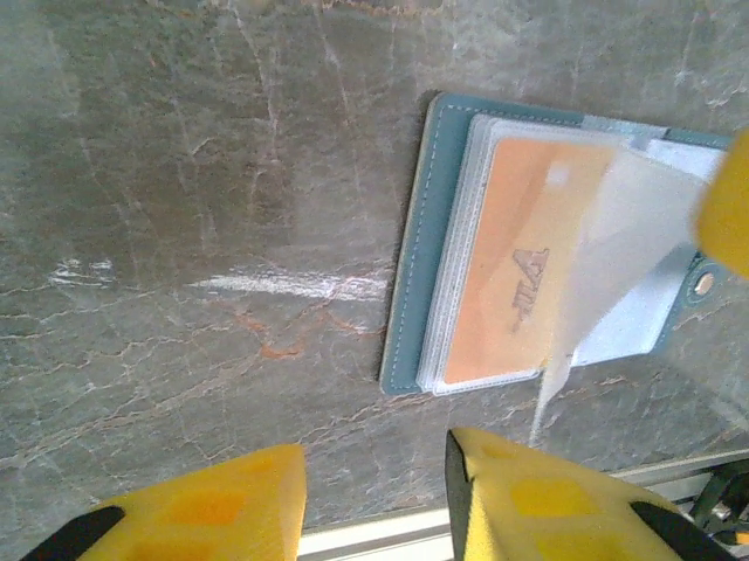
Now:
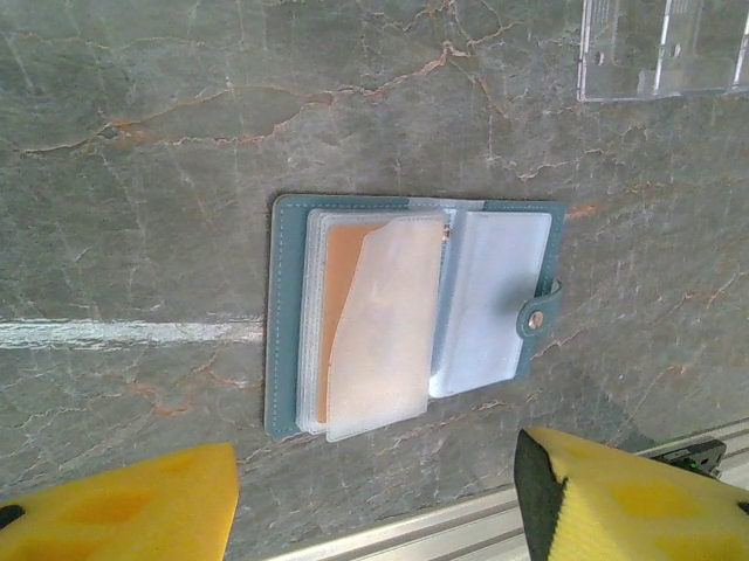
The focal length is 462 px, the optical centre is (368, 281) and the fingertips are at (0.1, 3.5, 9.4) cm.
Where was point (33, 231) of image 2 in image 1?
[147, 109]
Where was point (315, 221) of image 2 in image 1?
[482, 129]
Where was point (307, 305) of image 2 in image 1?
[453, 239]
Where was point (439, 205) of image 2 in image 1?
[615, 127]
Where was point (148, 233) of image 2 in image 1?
[279, 126]
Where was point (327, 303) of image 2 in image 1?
[480, 238]
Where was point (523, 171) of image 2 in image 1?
[714, 95]
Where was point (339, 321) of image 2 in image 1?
[487, 263]
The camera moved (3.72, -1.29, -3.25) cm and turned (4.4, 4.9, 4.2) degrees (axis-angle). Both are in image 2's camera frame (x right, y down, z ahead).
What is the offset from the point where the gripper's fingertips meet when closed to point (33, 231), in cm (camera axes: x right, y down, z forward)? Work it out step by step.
Match in image 1: (147, 109)
Lens distortion: small
Corrected for the turn = (147, 109) rotated by (-4.4, -4.9, -4.2) degrees = (91, 160)
Parallax in y = 160 − 231 = -71 px
Pixels from centre = 160 − 281 = -121 px
Depth = (focal length × move down − pixels from centre × move ahead) ÷ parallax = (462 × (-1.29) − (-121) × (-3.25)) ÷ (-71) = (-595.98 − 393.25) ÷ (-71) = -989.23 ÷ (-71) = 13.9 cm
Right of the camera = (x − centre x) × depth ÷ focal length = (33 − 368) × 13.9 ÷ 462 = -10.1 cm
Down from the camera = (y − centre y) × depth ÷ focal length = (231 − 281) × 13.9 ÷ 462 = -1.5 cm
Offset = (right, down, depth) − fingertips = (-10.1, -1.5, 13.9) − (0.1, 3.5, 9.4) = (-10.2, -5.0, 4.5) cm
Between the fingers? no
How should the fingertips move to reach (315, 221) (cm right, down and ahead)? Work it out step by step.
Match in image 1: (482, 129)
Lens distortion: small
Corrected for the turn = (482, 129) rotated by (-4.4, -4.9, -4.2) degrees = (429, 163)
Parallax in x = 429 − 315 = 114 px
Pixels from centre = 429 − 368 = 61 px
Depth = (focal length × move right − pixels from centre × move ahead) ÷ parallax = (462 × 3.72 − 61 × (-3.25)) ÷ 114 = (1718.64 − (-198.25)) ÷ 114 = 1916.89 ÷ 114 = 16.8 cm
Right of the camera = (x − centre x) × depth ÷ focal length = (315 − 368) × 16.8 ÷ 462 = -1.9 cm
Down from the camera = (y − centre y) × depth ÷ focal length = (221 − 281) × 16.8 ÷ 462 = -2.2 cm
Offset = (right, down, depth) − fingertips = (-1.9, -2.2, 16.8) − (0.1, 3.5, 9.4) = (-2.0, -5.7, 7.4) cm
Between the fingers? no
